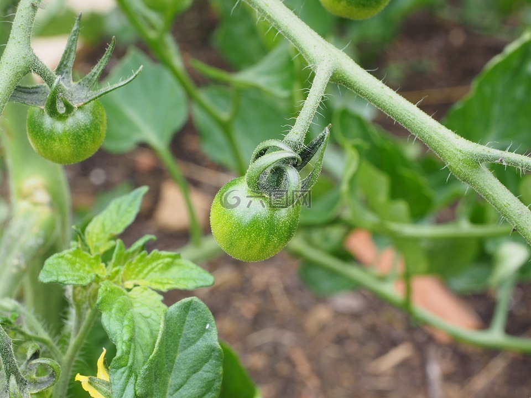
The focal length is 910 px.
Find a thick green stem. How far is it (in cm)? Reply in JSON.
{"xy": [185, 191], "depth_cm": 24.8}
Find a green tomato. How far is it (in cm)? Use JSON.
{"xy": [250, 223], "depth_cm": 15.5}
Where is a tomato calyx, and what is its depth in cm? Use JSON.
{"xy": [67, 82], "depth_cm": 16.0}
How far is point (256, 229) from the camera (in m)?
0.155
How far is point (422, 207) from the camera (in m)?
0.245
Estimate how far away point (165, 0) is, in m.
0.225
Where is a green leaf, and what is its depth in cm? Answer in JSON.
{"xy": [386, 163], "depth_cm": 24.5}
